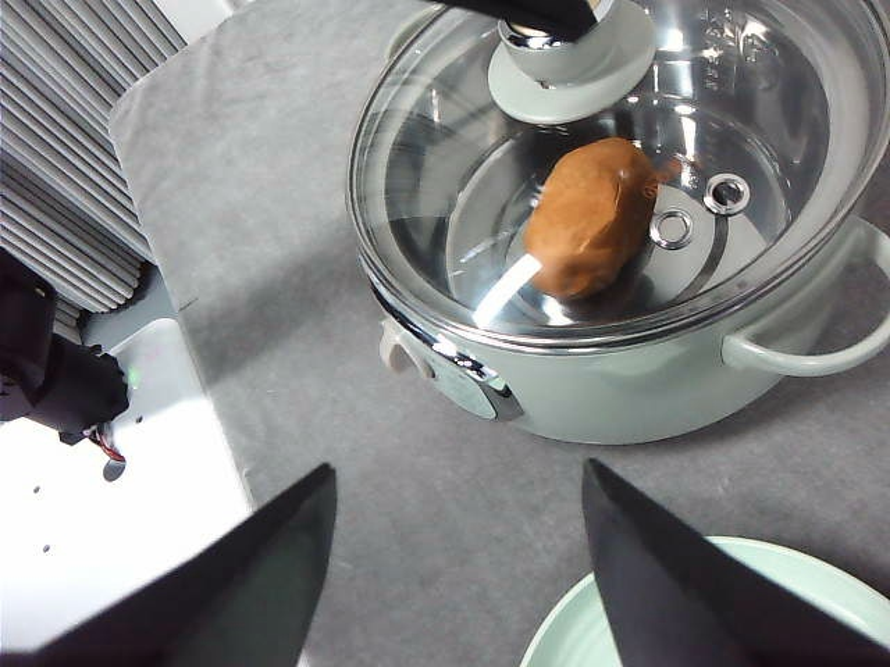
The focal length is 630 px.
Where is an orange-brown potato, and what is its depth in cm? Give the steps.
Pixel: (588, 225)
Edges: (558, 298), (624, 141)
Size in pixels = sqrt((624 - 558)**2 + (298 - 141)**2) = 170 px
Physical size ~ 8.7 cm
Depth = focal length * physical size / size in pixels = 630 * 8.7 / 170 = 32.2 cm
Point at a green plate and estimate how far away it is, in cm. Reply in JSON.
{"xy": [573, 638], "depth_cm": 30.9}
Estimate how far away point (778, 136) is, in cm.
30.7
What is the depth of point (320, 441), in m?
0.42
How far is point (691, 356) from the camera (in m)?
0.25
